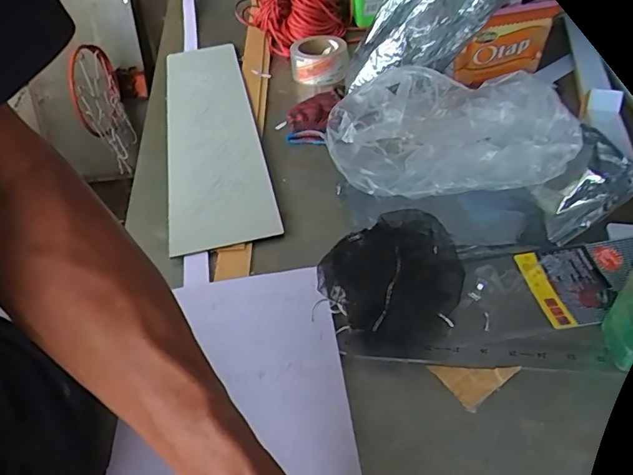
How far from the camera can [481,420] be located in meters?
0.400

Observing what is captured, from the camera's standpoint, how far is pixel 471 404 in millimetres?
411

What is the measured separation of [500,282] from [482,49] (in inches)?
18.98

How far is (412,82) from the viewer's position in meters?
0.618

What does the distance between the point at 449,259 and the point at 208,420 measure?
32.1 cm

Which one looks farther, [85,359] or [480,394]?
[480,394]

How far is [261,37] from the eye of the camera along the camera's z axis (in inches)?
39.41

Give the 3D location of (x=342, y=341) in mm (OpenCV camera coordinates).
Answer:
(25, 101, 463)

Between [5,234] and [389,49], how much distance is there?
1.947 feet

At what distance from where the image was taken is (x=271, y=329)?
18.80 inches

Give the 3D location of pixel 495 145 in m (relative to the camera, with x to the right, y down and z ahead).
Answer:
(0.212, -0.109, 0.565)

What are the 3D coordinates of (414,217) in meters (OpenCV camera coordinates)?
(0.102, -0.021, 0.499)

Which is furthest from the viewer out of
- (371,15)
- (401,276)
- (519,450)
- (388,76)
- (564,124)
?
(371,15)

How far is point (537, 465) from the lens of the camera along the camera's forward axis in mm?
370

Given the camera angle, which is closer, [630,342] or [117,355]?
[117,355]

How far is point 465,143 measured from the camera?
59.3cm

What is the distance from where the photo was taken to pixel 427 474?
0.368 meters

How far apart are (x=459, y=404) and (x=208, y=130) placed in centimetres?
56.3

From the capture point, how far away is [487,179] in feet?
1.742

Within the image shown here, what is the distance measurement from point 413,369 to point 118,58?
1.762 metres

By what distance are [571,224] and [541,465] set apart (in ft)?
0.882

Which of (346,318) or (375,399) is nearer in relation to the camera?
(375,399)

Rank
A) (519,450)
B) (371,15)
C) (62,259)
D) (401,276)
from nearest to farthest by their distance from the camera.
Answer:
(62,259) → (519,450) → (401,276) → (371,15)
